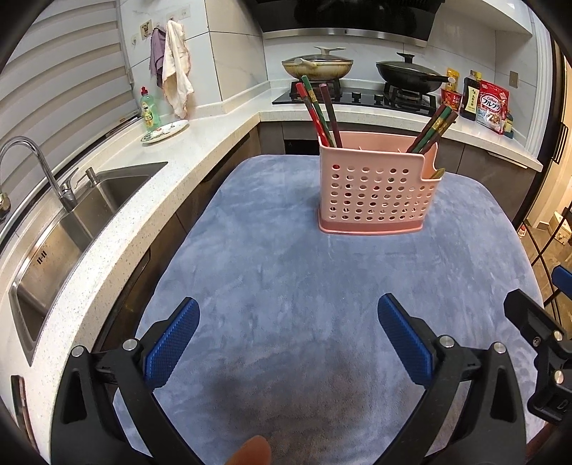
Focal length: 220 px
[INFO] estimated depth of the pink perforated holder at <375, 193>: 11in
[INFO] range offset the blue-grey cloth at <286, 271> behind the spot at <223, 357>: 3in
[INFO] Euclidean distance the blue-grey cloth at <286, 271> to the pink perforated holder at <375, 193>: 6in
[INFO] closer: the spot at <305, 408> or the spot at <432, 96>: the spot at <305, 408>
[INFO] the spot at <174, 277> camera range: 12in
[INFO] depth gap the spot at <102, 188> vs the spot at <296, 178>: 3in
[INFO] the spot at <217, 221> camera range: 15in
[INFO] real distance the spot at <174, 277> to the spot at <432, 96>: 44in
